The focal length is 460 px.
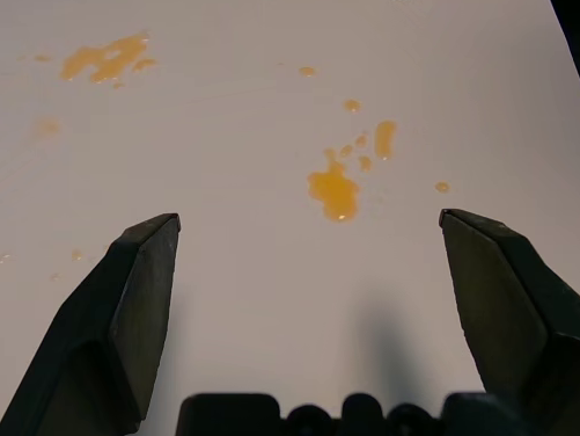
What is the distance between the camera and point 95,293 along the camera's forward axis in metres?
0.08

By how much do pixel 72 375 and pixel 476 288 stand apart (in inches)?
3.33

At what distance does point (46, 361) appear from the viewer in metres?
0.07

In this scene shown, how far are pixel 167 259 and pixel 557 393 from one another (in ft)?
0.28

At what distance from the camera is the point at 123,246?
9.5cm

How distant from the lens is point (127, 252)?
93mm

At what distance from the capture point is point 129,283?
0.09 metres

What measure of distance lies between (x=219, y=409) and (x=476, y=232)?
0.07 m

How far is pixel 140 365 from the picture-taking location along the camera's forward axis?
0.09 m

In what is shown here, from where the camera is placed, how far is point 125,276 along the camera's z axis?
0.282ft

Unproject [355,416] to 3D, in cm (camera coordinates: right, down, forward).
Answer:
(0.9, 2.7, 6.3)

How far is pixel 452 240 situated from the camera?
12.2 cm

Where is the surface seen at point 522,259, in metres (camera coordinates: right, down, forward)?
(0.047, 0.008, 0.094)

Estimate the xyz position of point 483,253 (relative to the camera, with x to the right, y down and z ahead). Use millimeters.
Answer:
(43, 8, 103)

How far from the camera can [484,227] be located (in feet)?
0.35

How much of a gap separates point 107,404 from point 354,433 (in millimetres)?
46

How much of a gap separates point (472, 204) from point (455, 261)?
9.4 centimetres
